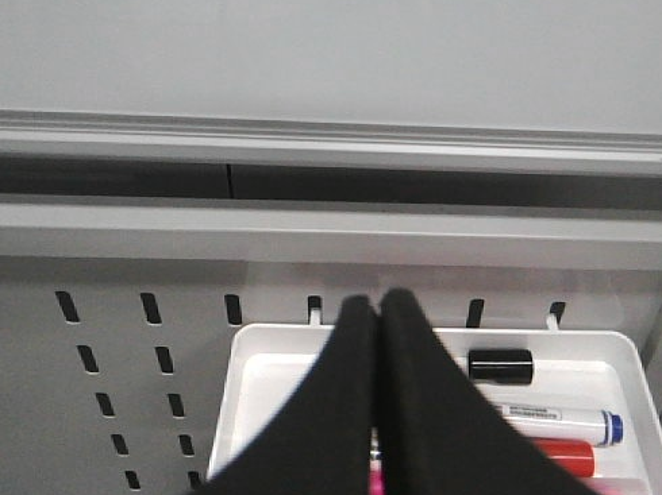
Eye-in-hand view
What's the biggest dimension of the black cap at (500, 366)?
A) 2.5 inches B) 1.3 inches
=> B)
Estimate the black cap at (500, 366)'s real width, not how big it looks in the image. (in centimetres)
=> 1.7 centimetres
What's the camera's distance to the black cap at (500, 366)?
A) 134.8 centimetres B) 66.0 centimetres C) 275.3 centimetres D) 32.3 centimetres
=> D)
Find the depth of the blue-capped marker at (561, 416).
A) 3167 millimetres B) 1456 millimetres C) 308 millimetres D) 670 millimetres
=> C)
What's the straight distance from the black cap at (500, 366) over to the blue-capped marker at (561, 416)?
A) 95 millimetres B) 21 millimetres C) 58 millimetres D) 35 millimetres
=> D)
